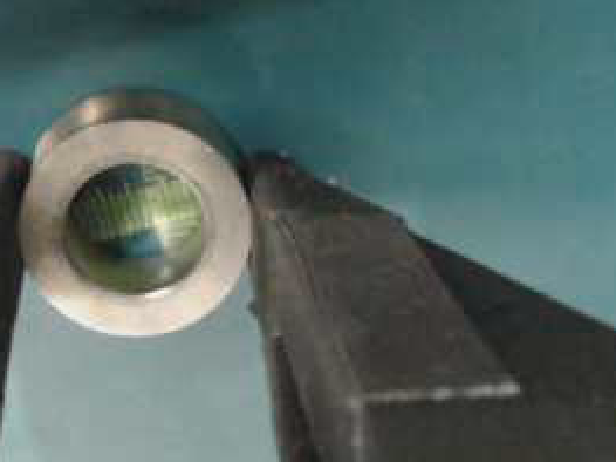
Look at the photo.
**Find the distance between the washer @ (x=137, y=214) and the camera. In inches, please.**
7

**Estimate how far point (x=614, y=287) lies from the washer @ (x=137, y=214) in the physical scene. In inches, please.**
2

**What distance is point (x=52, y=270) from the camera at? In inches, please.**
6

**Which is closer to the camera if you compare point (x=263, y=36) and point (x=441, y=362)?**
point (x=441, y=362)

**In this picture, how far from the camera is point (x=614, y=287)? In inches, please.**
7

**What's the range from the camera to point (x=258, y=118)? In inches, please.**
7

**Determine the distance from point (x=258, y=118) to point (x=71, y=280). In inches, please.**
1

